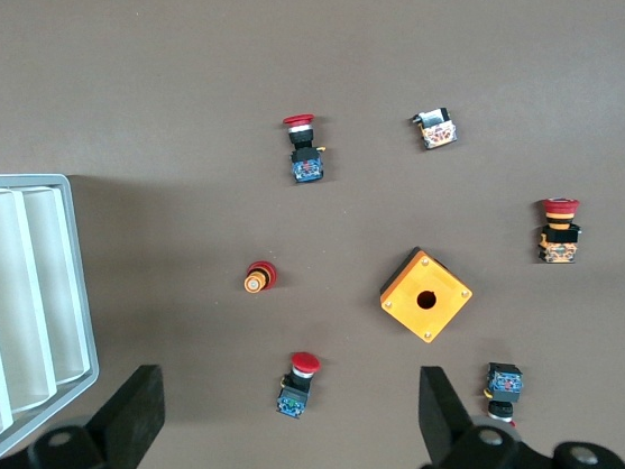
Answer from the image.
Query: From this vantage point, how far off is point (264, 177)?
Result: Approx. 0.548 m.
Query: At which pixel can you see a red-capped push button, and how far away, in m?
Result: (295, 385), 0.564 m
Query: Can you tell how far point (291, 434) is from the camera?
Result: Approx. 0.597 m.
